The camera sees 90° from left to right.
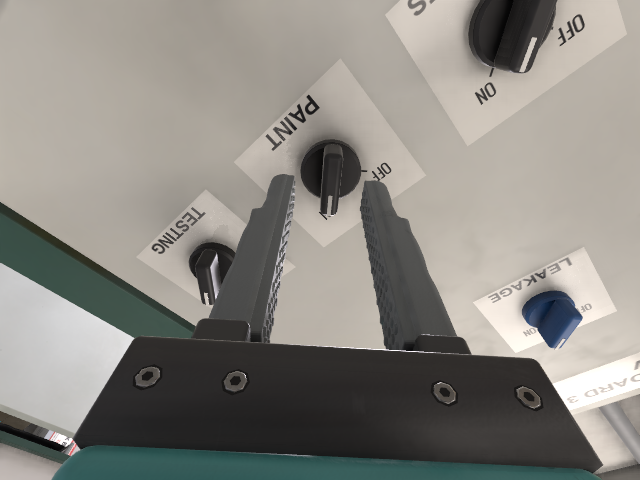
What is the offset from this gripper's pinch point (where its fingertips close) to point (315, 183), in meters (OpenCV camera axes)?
(-0.007, -0.009, 0.024)

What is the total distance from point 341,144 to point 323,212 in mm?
39

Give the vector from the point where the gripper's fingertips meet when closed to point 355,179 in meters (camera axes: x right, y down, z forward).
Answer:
(0.017, -0.011, 0.022)

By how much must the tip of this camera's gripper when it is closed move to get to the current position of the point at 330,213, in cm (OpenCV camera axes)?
(0.2, 1.0, 1.3)

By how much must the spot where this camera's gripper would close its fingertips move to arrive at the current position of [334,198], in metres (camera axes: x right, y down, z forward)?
(0.004, 0.002, 0.009)

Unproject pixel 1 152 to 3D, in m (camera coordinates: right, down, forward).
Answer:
(-0.191, -0.053, 0.193)

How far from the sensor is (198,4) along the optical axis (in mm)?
151

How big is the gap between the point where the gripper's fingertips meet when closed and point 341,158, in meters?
0.018

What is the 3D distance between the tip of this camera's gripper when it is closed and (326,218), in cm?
4.8

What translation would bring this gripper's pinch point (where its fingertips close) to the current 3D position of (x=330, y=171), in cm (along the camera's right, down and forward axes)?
(0.1, -1.1, 0.0)

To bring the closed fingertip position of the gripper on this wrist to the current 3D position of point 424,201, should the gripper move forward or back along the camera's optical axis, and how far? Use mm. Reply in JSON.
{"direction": "forward", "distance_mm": 40}

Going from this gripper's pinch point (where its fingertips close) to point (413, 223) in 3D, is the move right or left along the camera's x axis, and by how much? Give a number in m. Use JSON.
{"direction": "right", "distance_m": 0.058}

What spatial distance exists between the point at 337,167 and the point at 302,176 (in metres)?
0.031

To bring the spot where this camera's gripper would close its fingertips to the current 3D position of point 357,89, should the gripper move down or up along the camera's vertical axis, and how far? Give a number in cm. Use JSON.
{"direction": "up", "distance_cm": 5.5}

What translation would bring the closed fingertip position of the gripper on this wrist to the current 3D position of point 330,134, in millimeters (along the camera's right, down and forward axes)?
(2, -36, 16)

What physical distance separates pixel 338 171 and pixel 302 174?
0.030 meters

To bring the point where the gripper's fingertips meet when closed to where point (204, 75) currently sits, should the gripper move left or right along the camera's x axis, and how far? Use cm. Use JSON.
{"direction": "left", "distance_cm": 6.5}

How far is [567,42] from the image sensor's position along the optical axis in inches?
6.15

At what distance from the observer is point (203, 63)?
0.539 ft

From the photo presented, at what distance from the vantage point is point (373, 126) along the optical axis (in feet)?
0.590
